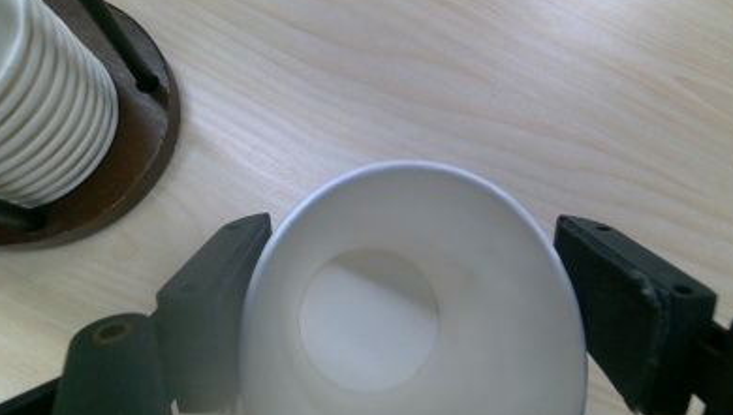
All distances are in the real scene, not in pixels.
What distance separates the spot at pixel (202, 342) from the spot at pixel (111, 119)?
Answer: Roughly 12.4 centimeters
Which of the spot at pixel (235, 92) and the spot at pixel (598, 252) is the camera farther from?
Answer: The spot at pixel (235, 92)
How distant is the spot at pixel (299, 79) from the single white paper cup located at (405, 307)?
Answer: Roughly 10.7 centimeters
